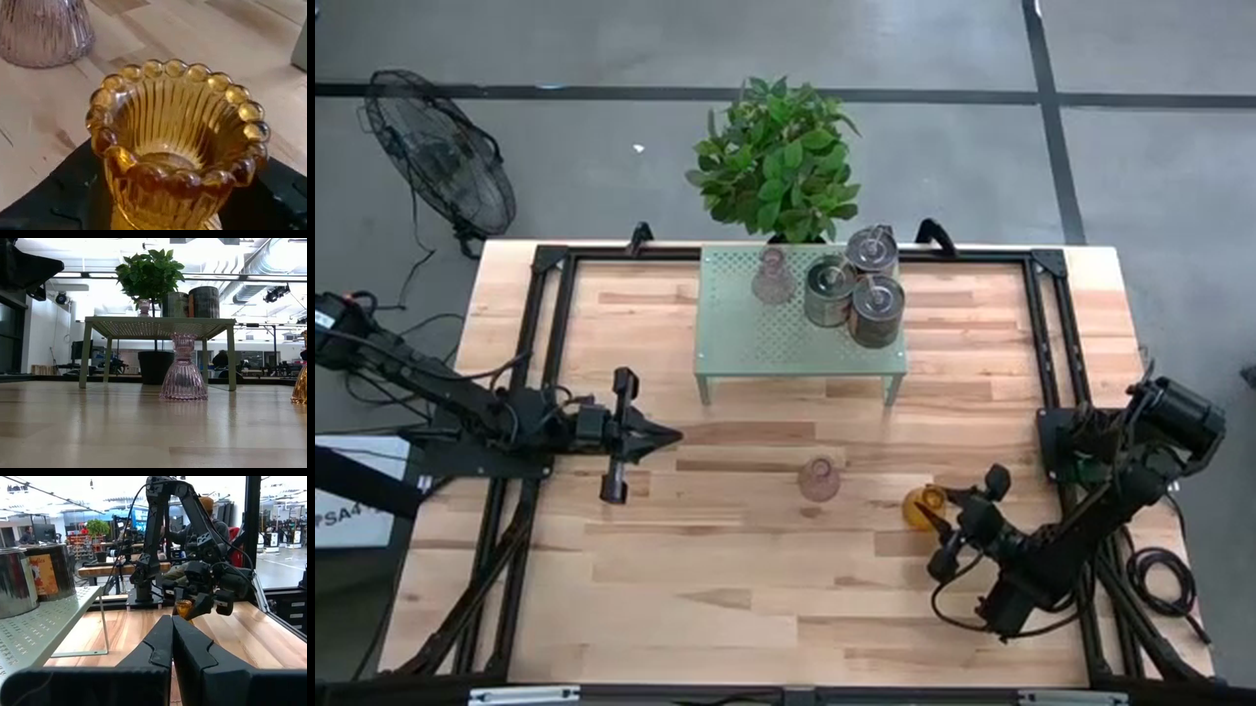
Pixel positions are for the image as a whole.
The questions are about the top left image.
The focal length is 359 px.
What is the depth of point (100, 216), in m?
0.076
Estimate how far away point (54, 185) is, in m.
0.070
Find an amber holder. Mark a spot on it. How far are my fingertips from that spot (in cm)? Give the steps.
Where the fingertips would meet: at (167, 145), depth ≈ 10.9 cm
Amber holder: at (176, 153), depth ≈ 10.4 cm
Forward = object depth − fingertip depth = 10.4 − 10.9 = -0.5 cm
Right of the fingertips ≈ 0.2 cm
Down from the fingertips ≈ 0.2 cm
Distance = √(forward² + right² + down²) = √((-0.5)² + 0.2² + 0.2²) = 0.6 cm
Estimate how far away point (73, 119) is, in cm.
19.8
